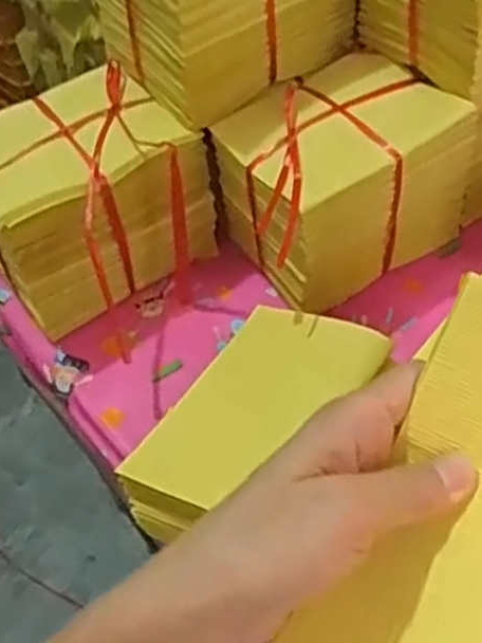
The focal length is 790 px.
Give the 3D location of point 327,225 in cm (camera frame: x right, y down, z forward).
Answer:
(6.0, -6.6, 54.8)

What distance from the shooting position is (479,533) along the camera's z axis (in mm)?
274

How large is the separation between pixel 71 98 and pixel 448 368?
1.410ft

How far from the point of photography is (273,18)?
566 millimetres

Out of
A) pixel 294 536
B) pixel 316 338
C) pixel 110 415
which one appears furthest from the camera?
pixel 110 415

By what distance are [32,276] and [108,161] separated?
0.100 m

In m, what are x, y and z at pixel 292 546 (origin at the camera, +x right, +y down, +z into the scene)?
(0.017, 0.073, 0.258)

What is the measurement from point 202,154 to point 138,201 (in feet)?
0.190

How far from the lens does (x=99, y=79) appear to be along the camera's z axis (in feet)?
2.010

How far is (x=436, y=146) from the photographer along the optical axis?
22.10 inches

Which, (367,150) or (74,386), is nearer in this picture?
(367,150)

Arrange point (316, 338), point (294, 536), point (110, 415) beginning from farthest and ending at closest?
1. point (110, 415)
2. point (316, 338)
3. point (294, 536)

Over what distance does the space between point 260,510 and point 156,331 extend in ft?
1.262

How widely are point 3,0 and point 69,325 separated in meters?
1.235

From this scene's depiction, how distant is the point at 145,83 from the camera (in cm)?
60.8

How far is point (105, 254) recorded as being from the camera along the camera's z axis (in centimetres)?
59.2

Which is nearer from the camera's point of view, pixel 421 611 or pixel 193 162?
pixel 421 611

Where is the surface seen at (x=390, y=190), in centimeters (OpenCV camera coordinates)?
(10.7, -9.3, 56.3)

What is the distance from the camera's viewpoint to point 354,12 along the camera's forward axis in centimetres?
60.8

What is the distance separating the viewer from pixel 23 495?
1409mm

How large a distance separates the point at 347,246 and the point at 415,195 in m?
0.065

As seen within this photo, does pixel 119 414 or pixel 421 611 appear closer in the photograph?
pixel 421 611

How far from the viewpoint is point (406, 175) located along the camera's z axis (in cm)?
56.2
